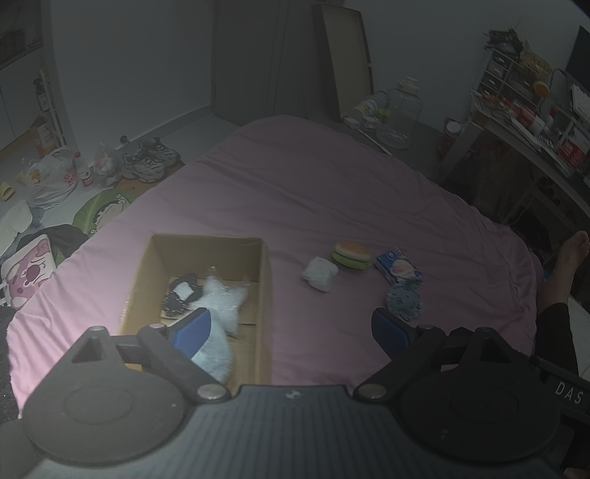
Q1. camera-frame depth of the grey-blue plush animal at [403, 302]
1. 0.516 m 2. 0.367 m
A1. 2

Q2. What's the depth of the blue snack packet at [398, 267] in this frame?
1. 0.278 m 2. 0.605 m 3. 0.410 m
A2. 3

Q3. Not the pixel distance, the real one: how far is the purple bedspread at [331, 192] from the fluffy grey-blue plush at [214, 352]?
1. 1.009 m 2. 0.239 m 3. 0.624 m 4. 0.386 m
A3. 4

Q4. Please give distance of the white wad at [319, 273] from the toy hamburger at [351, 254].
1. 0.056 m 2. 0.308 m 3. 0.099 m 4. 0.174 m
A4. 1

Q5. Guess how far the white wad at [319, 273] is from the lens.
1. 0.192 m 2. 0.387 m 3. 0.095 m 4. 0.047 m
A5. 2

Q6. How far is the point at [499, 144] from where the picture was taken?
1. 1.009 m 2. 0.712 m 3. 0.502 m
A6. 2

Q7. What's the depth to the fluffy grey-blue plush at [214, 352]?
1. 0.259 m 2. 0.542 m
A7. 1

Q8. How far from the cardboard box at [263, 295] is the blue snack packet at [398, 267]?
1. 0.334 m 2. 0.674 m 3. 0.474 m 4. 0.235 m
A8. 4

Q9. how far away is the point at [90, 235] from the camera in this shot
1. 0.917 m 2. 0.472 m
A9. 1

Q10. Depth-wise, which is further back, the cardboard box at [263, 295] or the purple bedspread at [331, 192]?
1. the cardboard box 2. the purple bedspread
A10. 2

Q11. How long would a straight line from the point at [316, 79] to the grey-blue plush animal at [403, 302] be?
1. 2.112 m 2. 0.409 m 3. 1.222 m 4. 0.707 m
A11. 4

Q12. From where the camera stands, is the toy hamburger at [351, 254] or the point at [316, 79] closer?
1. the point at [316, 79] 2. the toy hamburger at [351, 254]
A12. 2

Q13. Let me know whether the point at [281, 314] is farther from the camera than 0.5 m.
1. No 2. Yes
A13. 1

